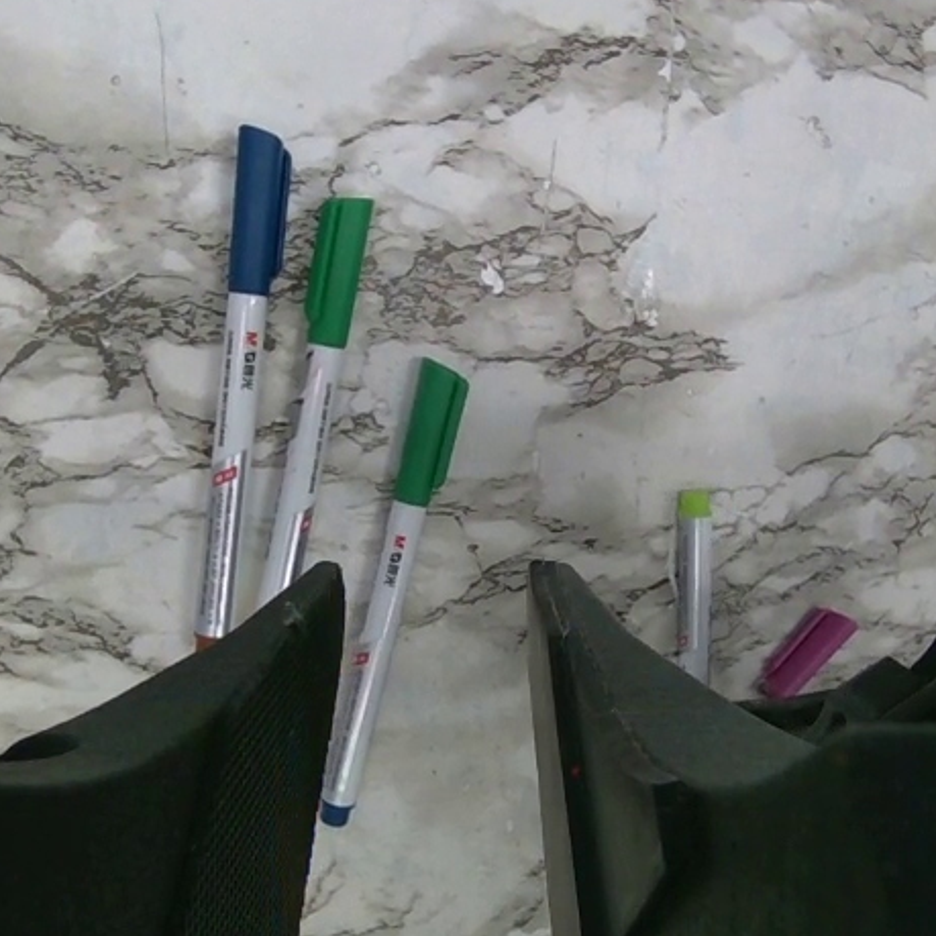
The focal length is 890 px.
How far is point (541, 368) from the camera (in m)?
0.272
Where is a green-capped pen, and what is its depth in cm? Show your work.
Position in the image: (437, 406)
Edge pixels: (330, 825), (447, 368)
Size in pixels = √((447 - 330)² + (825 - 368)²) = 472 px
Actual size ≈ 13.9 cm
Depth = focal length × actual size / size in pixels = 890 × 13.9 / 472 = 26.2 cm
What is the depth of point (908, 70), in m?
0.305
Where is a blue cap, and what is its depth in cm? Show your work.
Position in the image: (264, 162)
Edge pixels: (254, 294), (266, 131)
Size in pixels = √((266 - 254)² + (294 - 131)²) = 163 px
Actual size ≈ 4.1 cm
Depth = focal length × actual size / size in pixels = 890 × 4.1 / 163 = 22.4 cm
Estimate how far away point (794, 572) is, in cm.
32.2
